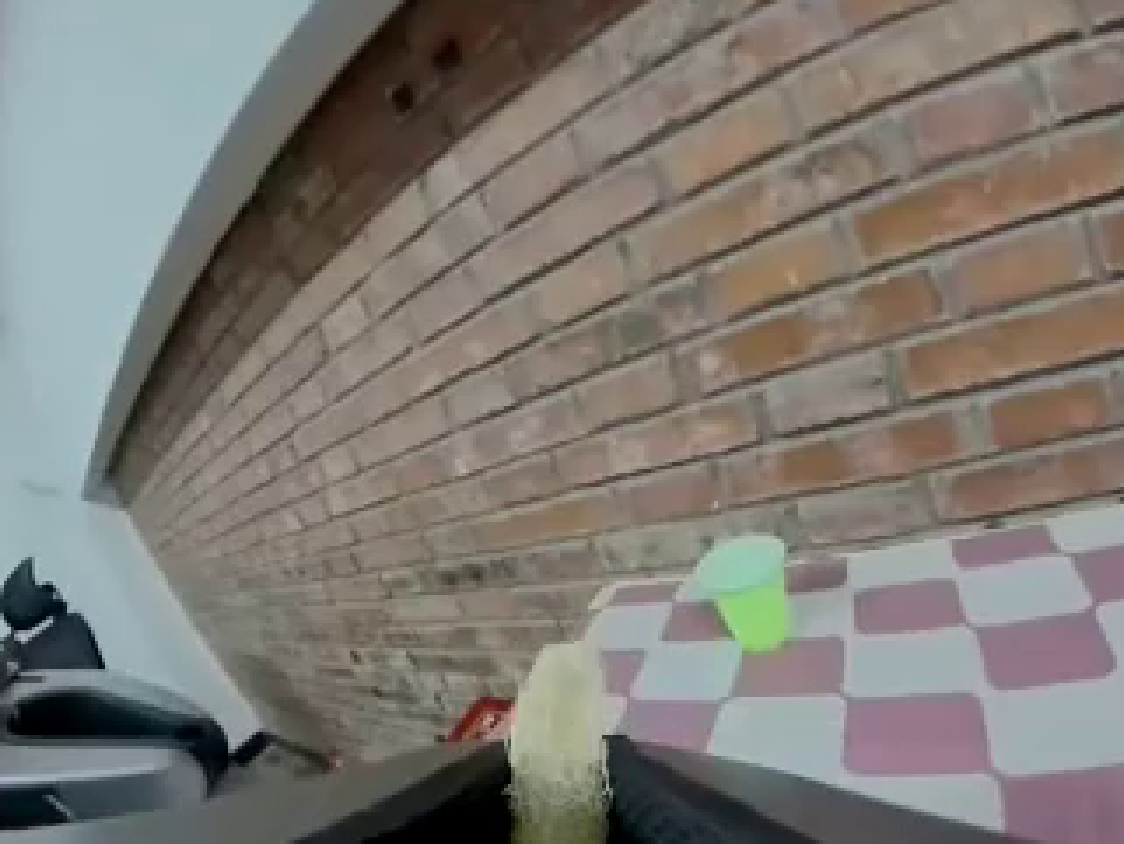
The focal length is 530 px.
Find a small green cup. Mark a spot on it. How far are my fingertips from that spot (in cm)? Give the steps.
Where the fingertips would meet: pixel (519, 731), depth ≈ 10.7 cm
Small green cup: pixel (744, 576), depth ≈ 41.1 cm
Ahead = object depth − fingertip depth = 41.1 − 10.7 = 30.4 cm
Right of the fingertips ≈ 16.2 cm
Down from the fingertips ≈ 2.3 cm
Distance = √(ahead² + right² + down²) = √(30.4² + 16.2² + 2.3²) = 34.5 cm
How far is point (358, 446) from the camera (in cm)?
83.2
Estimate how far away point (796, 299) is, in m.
0.42
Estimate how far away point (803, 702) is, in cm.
34.9
